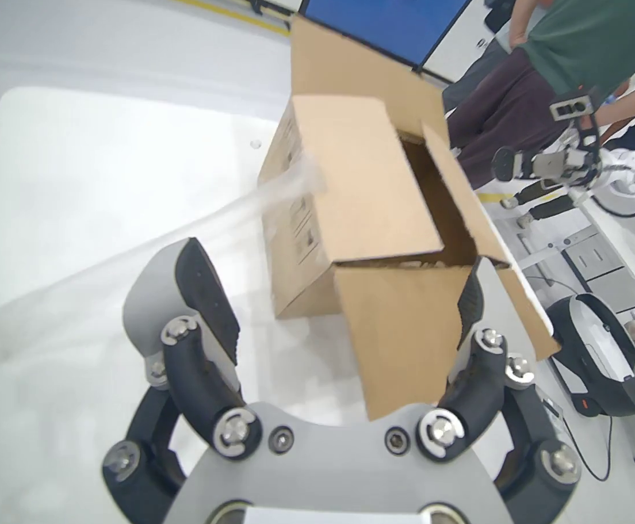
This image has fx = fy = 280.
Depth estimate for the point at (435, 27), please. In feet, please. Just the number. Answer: 7.7
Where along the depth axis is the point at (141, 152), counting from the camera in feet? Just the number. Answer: 1.3
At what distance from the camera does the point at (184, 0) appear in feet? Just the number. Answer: 5.1
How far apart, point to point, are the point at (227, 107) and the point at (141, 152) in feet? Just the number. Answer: 3.8
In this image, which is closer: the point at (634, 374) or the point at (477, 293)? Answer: point at (477, 293)
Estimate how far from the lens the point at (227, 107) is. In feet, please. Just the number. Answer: 4.4
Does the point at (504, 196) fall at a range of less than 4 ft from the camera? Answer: no
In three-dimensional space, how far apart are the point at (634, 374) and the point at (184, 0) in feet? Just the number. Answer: 11.3
